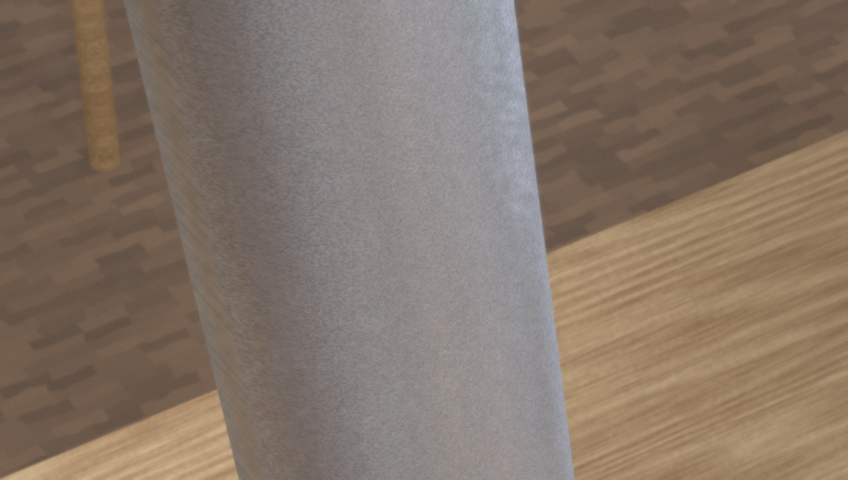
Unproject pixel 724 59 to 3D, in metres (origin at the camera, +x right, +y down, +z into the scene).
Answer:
(0.287, -0.172, 2.919)

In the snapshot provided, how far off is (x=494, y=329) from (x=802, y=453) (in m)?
0.648

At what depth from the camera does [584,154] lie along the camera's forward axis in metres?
2.816

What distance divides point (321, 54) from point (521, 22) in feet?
7.755

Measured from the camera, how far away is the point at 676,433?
1.323 meters

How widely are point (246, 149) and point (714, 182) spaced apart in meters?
2.169

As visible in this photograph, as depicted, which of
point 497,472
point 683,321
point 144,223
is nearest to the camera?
point 497,472

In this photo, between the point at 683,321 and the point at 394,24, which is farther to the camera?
the point at 683,321

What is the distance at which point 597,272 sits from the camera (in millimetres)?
1403

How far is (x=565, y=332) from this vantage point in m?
1.373

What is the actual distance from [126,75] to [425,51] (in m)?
2.314

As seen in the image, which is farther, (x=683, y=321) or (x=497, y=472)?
(x=683, y=321)

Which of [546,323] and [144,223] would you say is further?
[144,223]

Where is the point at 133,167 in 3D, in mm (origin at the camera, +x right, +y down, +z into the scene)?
(-267, -67, 2813)

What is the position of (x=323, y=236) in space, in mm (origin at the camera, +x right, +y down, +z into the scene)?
(-21, -1, 649)

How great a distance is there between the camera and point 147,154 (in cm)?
282.7

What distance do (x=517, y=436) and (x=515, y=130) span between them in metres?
0.084

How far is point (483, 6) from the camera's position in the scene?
2.073ft

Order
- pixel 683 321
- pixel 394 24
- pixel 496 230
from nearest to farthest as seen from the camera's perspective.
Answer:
pixel 394 24 < pixel 496 230 < pixel 683 321

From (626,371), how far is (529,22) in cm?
163.7

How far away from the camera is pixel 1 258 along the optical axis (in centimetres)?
272.1

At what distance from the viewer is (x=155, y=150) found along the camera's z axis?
111.45 inches

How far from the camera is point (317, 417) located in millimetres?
689
